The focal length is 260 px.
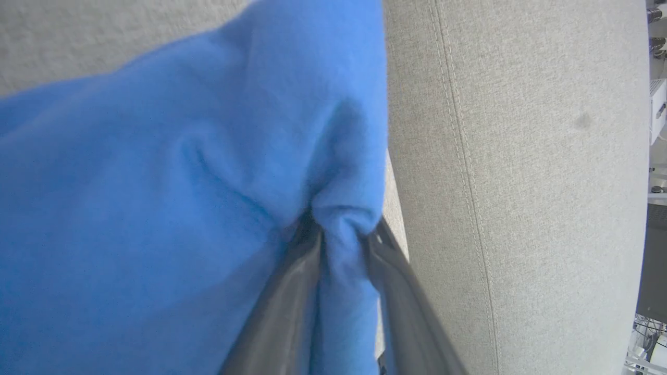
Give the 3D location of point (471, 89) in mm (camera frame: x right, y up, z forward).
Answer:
(131, 93, 243)

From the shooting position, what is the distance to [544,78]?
0.788 ft

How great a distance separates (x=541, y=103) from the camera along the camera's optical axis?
246 millimetres

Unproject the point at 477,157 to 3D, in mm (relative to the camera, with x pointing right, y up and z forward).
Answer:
(145, 30, 259)

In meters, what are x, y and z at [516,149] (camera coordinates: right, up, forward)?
(0.183, 0.038, 0.256)

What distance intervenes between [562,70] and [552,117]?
45 millimetres

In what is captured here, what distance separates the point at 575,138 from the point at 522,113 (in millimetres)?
65

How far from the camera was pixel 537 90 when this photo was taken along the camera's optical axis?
24.3 centimetres

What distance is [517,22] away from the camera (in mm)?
229

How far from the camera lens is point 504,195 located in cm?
26.9

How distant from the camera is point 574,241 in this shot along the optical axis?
0.913 feet

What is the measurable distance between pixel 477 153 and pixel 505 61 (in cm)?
8.8

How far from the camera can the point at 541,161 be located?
0.258 metres

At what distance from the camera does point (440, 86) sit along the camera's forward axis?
0.240 metres

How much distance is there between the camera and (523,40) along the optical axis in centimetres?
23.3
